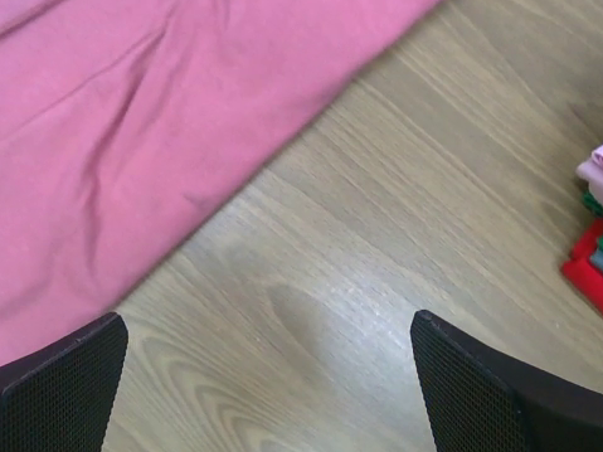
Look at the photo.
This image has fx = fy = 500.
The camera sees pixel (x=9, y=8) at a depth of 28.9 centimeters.
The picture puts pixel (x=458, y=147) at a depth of 29.6 centimeters.
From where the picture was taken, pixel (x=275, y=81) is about 29.0 centimeters away.
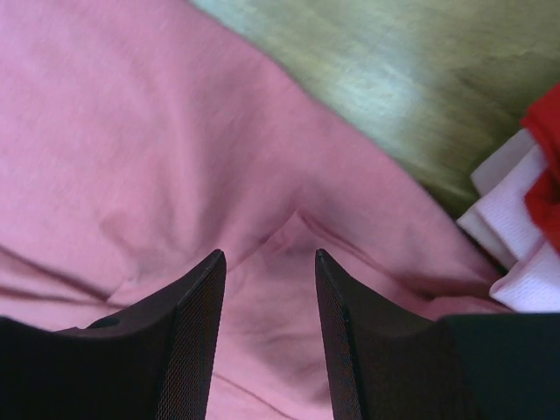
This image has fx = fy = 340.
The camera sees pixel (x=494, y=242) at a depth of 12.1 centimeters.
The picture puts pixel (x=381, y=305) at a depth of 8.5 centimeters.
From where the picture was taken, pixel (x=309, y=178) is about 14.9 centimeters away.
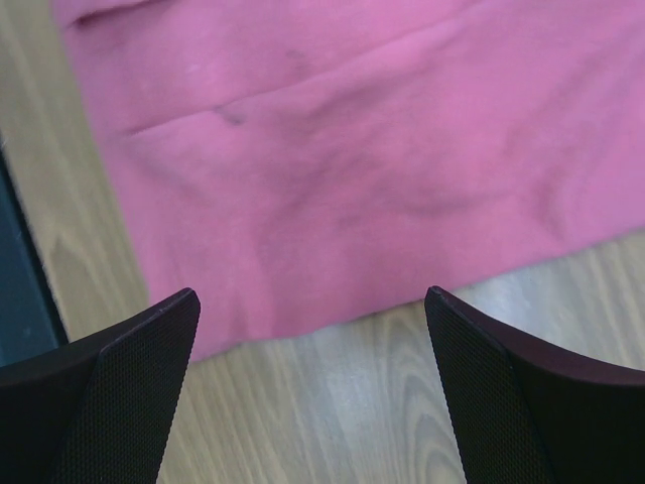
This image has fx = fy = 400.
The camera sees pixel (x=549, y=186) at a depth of 16.6 centimeters.
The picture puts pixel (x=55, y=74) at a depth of 20.9 centimeters.
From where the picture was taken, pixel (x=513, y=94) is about 16.5 centimeters away.
